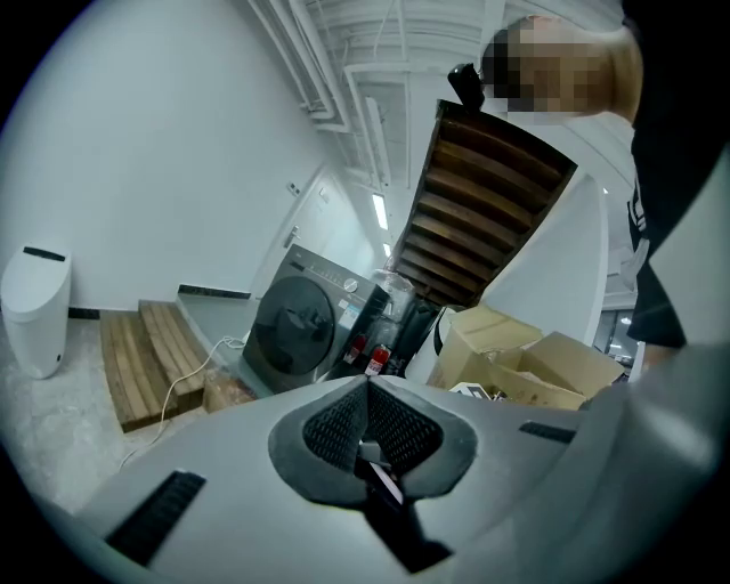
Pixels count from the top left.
[request] Would you say pixel [306, 162] sits under 3 metres away from the camera?
[reply] yes
[request] Would you say pixel [363, 290] sits under 1 metre away from the camera?
[reply] yes
[request] Would you say pixel [208, 286] sits under 0.81 metres away from the camera?
[reply] no
[request] Would you say pixel [420, 326] sits under 0.9 metres away from the camera?
[reply] no
[request] Would you say pixel [268, 251] sits under 0.9 metres away from the camera?
[reply] no
[request] Would you say pixel [431, 361] sits under 0.56 metres away from the camera?
[reply] no
